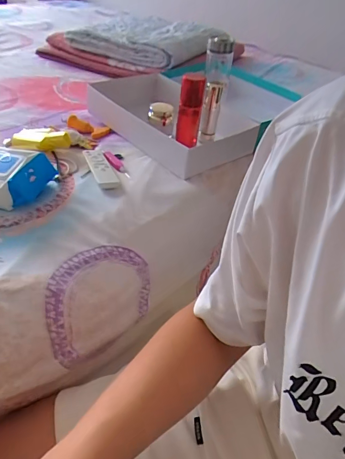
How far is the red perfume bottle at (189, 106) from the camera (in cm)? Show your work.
Endpoints: (195, 73), (186, 147)
True size ≈ 14.2 cm
Size in pixels = √((195 − 186)² + (147 − 73)²) = 75 px
Focal length ≈ 360 px
Depth = focal length × true size ÷ size in pixels = 360 × 14.2 ÷ 75 = 68.2 cm
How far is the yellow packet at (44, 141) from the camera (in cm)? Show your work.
Endpoints: (10, 141), (70, 138)
True size ≈ 11.8 cm
Size in pixels = √((70 − 10)² + (141 − 138)²) = 60 px
Depth = focal length × true size ÷ size in pixels = 360 × 11.8 ÷ 60 = 70.8 cm
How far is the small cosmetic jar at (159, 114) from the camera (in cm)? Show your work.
Endpoints: (147, 114), (173, 114)
True size ≈ 5.8 cm
Size in pixels = 173 − 147 = 26 px
Depth = focal length × true size ÷ size in pixels = 360 × 5.8 ÷ 26 = 80.3 cm
